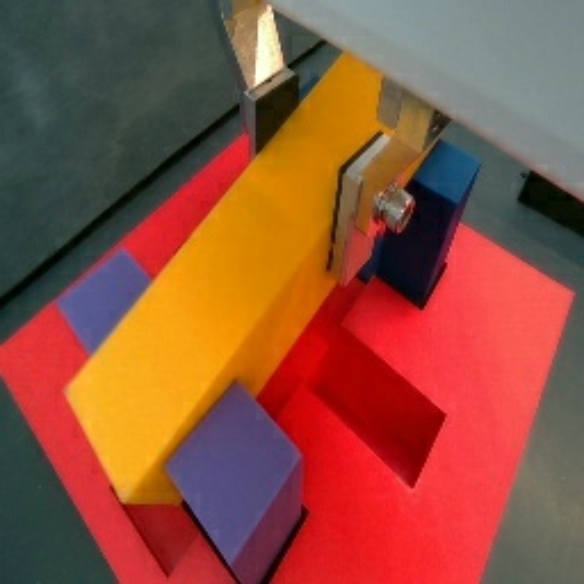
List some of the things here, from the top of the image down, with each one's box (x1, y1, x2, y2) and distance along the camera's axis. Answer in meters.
1. red board: [0, 139, 570, 584]; 0.187 m
2. blue block: [376, 141, 481, 308]; 0.185 m
3. purple block: [57, 251, 151, 354]; 0.135 m
4. purple block: [167, 383, 303, 584]; 0.104 m

